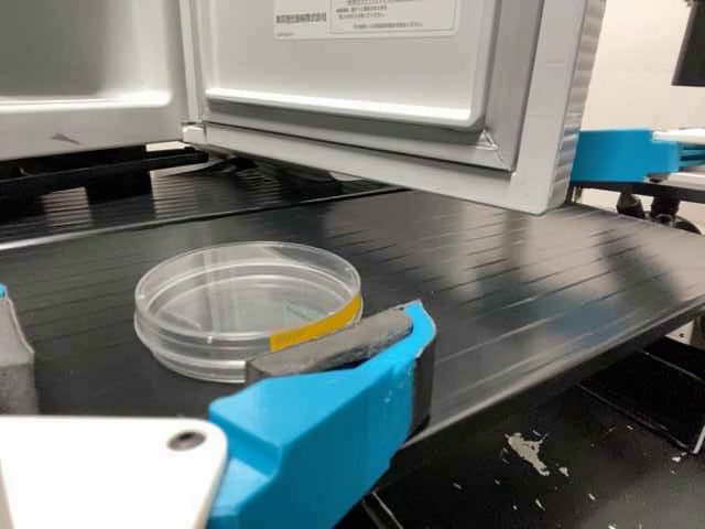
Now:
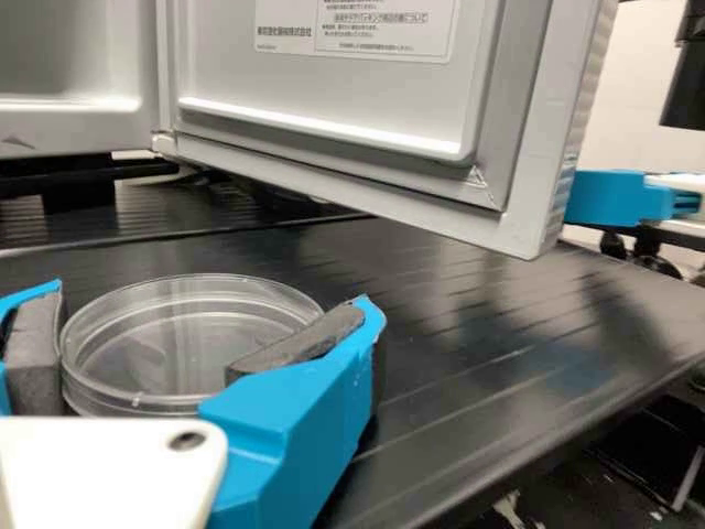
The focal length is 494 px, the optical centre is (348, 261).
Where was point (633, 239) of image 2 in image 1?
[651, 200]
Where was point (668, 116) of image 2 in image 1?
[680, 75]
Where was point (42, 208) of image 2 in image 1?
[86, 199]
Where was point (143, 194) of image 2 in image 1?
[177, 182]
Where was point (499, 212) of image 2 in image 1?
[509, 171]
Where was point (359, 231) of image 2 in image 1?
[382, 205]
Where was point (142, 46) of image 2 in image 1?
[168, 43]
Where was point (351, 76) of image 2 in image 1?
[366, 55]
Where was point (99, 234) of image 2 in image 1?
[139, 218]
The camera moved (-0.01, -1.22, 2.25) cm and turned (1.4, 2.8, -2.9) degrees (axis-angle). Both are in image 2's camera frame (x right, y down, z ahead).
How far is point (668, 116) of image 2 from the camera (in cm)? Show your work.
Match in image 1: (680, 75)
Lens distortion: small
Corrected for the turn = (680, 75) rotated by (-1.4, -2.8, 2.9) degrees = (652, 110)
Disparity in x = 652 - 668 = -16 px
Pixels from centre = 652 - 348 = 304 px
Depth = (focal length * move right - pixels from centre * move ahead) / disparity = (494 * (-0.01) - 304 * 2.25) / (-16) = (-4.94 - 684) / (-16) = -688.94 / (-16) = 43.1 cm
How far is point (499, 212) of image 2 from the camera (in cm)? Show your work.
Match in image 1: (509, 171)
Lens distortion: small
Corrected for the turn = (509, 171) rotated by (-1.4, -2.8, 2.9) degrees = (486, 192)
Disparity in y = 192 - 212 = -20 px
Pixels from centre = 192 - 261 = -69 px
Depth = (focal length * move down - pixels from centre * move ahead) / disparity = (494 * (-1.22) - (-69) * 2.25) / (-20) = (-602.68 - (-155.25)) / (-20) = -447.43 / (-20) = 22.4 cm
